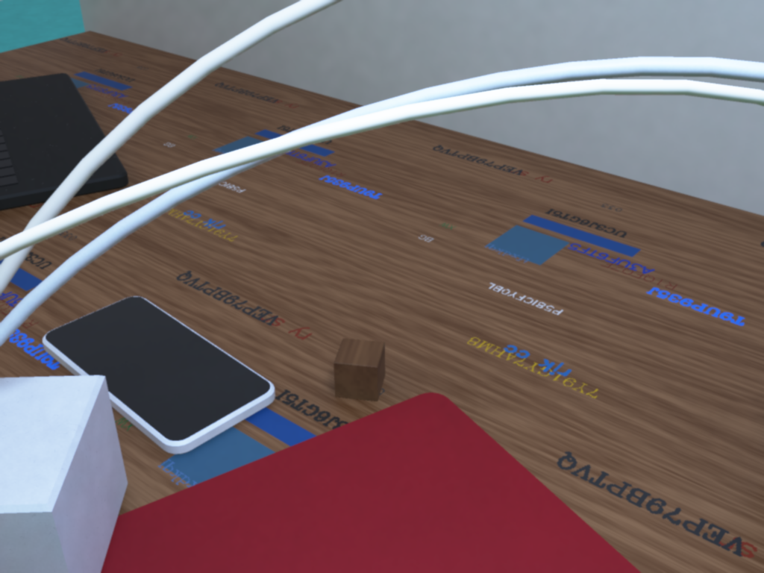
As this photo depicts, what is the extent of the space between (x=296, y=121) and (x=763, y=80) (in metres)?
0.595

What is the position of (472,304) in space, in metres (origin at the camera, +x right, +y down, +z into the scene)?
(0.057, 0.012, 0.554)

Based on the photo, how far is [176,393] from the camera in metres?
0.464

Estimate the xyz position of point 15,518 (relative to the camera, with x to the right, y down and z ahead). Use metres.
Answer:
(-0.132, 0.084, 0.314)

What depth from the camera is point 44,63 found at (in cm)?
100.2

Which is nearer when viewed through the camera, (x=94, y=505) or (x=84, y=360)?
(x=94, y=505)

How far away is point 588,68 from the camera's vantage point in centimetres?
29.3

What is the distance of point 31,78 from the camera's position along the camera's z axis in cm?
91.7

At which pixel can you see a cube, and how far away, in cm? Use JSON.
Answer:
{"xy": [359, 369], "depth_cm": 46.1}

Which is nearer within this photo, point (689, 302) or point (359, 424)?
point (359, 424)

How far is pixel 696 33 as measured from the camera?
25.00 inches

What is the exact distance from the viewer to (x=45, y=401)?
36.4 cm

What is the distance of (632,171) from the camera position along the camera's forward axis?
28.08 inches

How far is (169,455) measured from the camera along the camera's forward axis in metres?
0.435

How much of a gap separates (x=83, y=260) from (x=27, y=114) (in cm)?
55.7

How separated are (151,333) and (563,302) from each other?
255 mm

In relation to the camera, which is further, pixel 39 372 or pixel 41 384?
pixel 39 372

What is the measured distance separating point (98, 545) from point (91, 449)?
0.042 meters
